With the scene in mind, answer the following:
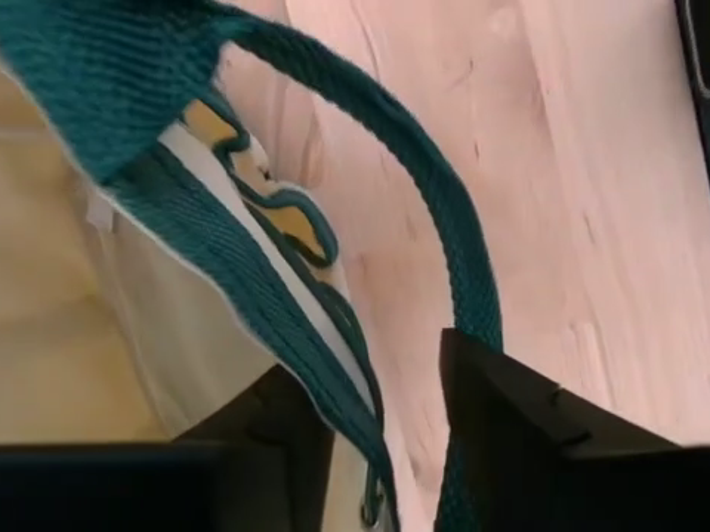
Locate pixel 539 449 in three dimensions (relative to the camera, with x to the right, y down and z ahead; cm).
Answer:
(2.4, 2.4, 6.3)

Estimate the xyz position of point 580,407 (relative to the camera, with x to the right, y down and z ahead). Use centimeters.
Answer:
(3.2, 2.0, 6.9)

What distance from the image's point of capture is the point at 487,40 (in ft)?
0.642

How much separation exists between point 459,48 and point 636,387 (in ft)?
0.539

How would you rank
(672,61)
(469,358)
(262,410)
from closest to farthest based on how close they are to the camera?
(262,410), (469,358), (672,61)

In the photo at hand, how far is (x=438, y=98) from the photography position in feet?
0.654

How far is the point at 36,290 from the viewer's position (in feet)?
0.708

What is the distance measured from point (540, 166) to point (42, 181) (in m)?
0.217

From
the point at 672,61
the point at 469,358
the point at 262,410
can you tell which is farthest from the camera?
the point at 672,61

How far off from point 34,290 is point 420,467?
195 millimetres

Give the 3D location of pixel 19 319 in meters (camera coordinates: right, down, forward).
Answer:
(-0.155, 0.025, 0.217)

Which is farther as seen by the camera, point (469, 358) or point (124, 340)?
point (124, 340)

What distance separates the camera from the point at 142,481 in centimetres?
3.5

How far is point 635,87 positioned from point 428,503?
20.1 centimetres

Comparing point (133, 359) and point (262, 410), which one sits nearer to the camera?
point (262, 410)

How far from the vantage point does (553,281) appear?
0.675ft

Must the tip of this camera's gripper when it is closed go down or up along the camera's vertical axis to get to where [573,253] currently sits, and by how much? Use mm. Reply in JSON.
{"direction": "up", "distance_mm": 25}

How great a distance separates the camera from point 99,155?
0.088 m

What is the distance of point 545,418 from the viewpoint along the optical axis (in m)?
0.065

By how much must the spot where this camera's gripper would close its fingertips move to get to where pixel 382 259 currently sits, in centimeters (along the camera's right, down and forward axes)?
(0.3, -2.3, 9.9)

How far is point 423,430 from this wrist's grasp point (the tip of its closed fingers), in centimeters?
12.3

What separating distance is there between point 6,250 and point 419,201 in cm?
18.7

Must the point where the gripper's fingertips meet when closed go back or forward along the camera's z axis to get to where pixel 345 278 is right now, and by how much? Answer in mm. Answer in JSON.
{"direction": "forward", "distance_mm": 101}

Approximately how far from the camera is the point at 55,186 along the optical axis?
21.0 cm

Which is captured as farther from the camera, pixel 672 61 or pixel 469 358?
pixel 672 61

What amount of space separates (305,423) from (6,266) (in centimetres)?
21.1

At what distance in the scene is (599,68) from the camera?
0.195 m
